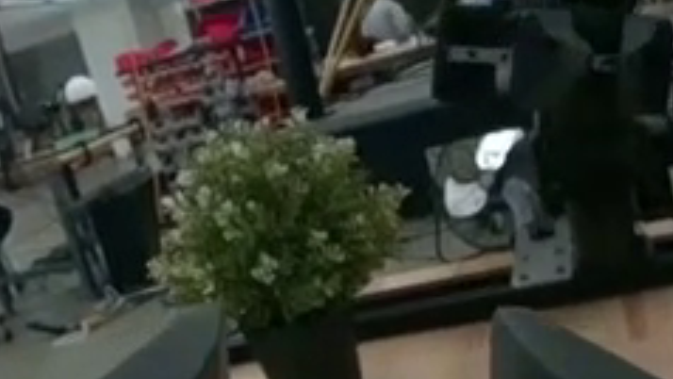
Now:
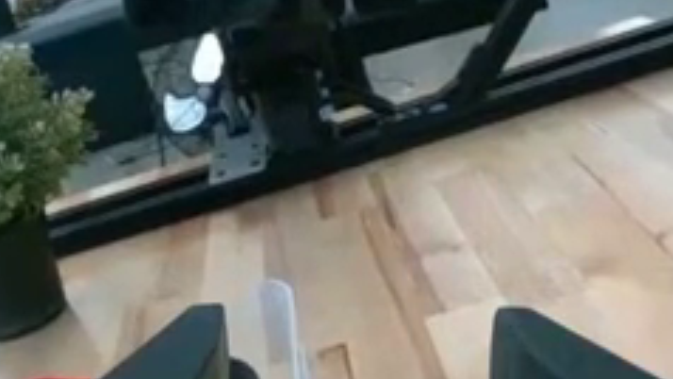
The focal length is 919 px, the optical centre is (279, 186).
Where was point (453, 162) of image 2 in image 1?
out of view
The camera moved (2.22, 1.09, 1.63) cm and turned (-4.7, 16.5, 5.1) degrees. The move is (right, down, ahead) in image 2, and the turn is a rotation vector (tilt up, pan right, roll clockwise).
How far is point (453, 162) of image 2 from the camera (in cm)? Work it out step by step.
In image 1: out of view, so can't triangulate
Depth ≈ 49.6 cm
